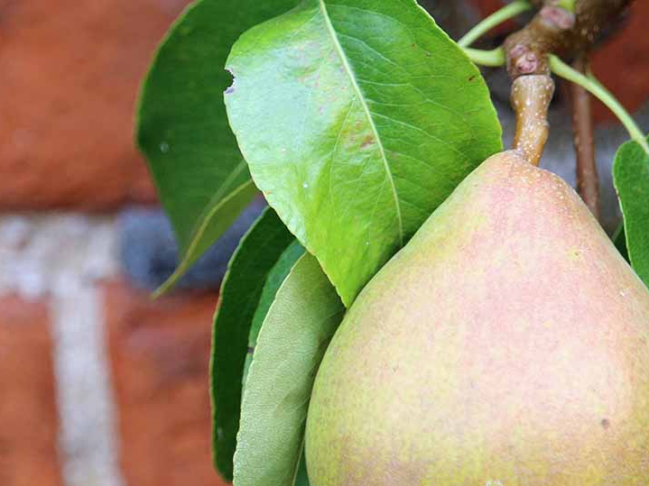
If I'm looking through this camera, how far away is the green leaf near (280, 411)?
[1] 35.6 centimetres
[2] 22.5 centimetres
[1]
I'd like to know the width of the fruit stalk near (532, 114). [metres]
0.007 metres.
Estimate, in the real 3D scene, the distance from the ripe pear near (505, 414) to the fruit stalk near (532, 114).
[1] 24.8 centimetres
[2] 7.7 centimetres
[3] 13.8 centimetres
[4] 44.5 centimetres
[2]
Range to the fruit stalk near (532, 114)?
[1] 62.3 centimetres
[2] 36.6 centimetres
[2]
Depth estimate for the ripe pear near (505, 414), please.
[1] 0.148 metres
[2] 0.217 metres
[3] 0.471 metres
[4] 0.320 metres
[4]
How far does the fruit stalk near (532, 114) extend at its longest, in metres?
0.019 metres.
